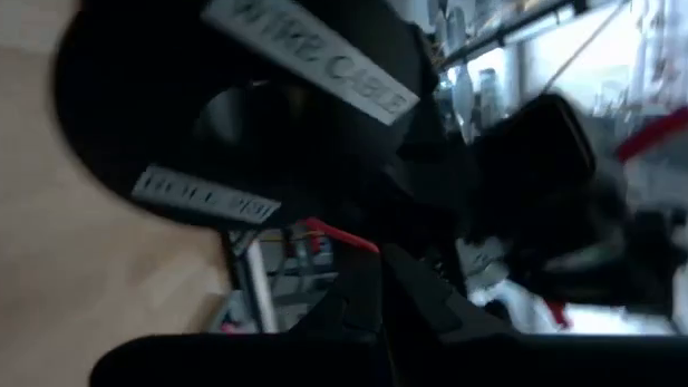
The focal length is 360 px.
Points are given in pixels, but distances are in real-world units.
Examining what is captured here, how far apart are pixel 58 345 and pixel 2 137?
0.188 meters

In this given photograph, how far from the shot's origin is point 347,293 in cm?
7.1

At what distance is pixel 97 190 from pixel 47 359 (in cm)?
17.2

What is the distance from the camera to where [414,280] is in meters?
0.077

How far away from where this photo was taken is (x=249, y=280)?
0.794 m

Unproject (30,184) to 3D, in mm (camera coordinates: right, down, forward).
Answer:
(-279, -8, 319)

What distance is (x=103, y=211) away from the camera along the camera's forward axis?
0.401 meters

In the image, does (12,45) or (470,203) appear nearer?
(470,203)

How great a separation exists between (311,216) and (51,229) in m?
0.324

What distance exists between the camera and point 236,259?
2.422 feet

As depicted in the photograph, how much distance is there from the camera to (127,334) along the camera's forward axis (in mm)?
417

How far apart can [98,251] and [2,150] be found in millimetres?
135

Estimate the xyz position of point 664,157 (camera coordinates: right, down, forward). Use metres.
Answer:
(2.484, -0.277, 2.770)

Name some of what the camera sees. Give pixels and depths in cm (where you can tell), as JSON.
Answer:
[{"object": "red strand", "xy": [348, 238]}, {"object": "dark labelled mass", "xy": [265, 117], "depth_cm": 10.8}]

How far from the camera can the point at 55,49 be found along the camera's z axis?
362 mm

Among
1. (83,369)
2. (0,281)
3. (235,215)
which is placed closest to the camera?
(235,215)

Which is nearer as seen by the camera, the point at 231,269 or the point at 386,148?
the point at 386,148

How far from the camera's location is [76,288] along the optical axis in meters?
0.354
